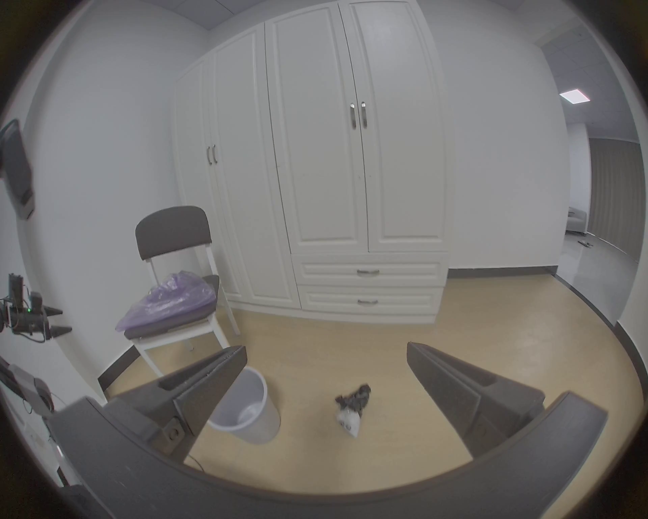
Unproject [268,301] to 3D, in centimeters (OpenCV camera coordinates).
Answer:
(-36.4, 27.3, 110.6)

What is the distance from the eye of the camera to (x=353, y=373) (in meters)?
0.696

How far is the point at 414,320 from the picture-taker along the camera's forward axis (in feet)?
2.981

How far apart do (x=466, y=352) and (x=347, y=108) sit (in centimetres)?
125.1

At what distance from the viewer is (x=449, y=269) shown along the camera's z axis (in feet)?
4.188

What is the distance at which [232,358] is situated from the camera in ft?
0.246

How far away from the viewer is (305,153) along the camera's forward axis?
2.302 ft

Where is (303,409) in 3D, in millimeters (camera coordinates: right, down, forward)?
(-80, 585, 559)

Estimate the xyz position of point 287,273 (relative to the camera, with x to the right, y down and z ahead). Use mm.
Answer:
(-208, 72, 976)

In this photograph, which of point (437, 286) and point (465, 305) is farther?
point (465, 305)

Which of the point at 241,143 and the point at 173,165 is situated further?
the point at 173,165

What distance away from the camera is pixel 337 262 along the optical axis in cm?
86.8

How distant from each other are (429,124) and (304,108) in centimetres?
53.2

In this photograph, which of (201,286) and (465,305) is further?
(465,305)

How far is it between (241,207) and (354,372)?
100.4 cm

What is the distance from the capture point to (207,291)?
0.532 m

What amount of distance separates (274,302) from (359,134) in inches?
40.89

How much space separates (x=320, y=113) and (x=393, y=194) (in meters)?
0.470

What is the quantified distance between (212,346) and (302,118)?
4.300 ft

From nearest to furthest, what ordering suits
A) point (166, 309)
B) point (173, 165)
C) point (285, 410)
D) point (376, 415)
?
point (166, 309)
point (376, 415)
point (285, 410)
point (173, 165)

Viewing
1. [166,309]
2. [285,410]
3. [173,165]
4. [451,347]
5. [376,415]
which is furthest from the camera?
[173,165]

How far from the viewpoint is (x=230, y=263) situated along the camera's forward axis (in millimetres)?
1055

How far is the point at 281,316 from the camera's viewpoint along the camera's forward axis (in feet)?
3.730
